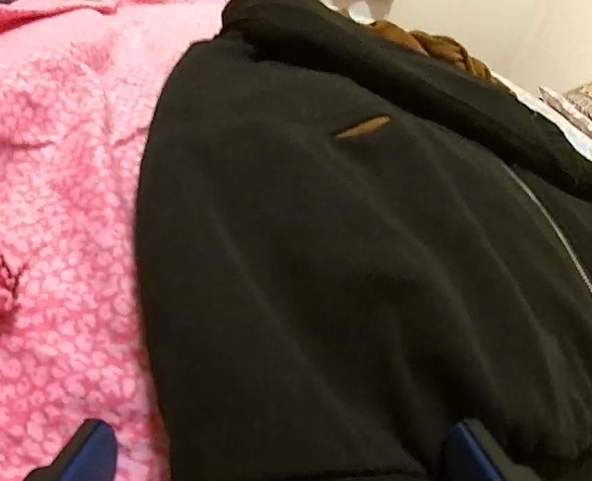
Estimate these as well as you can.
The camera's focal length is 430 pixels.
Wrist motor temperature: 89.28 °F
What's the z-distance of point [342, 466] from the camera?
8.7 centimeters
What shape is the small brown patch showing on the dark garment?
A narrow, slanted sliver
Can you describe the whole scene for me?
A dark garment with a zipper lies across pink patterned fabric. Some bunched brown fabric is visible behind it, with a pale wall in the background. Two blue and dark gripper tips poke in at the bottom of the view.
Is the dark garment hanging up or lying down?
It is lying down, spread out over the pink fabric.
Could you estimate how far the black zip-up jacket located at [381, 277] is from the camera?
12.9 centimeters
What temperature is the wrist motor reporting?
The wrist motor is reporting 89.28 °F.
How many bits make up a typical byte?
Eight bits
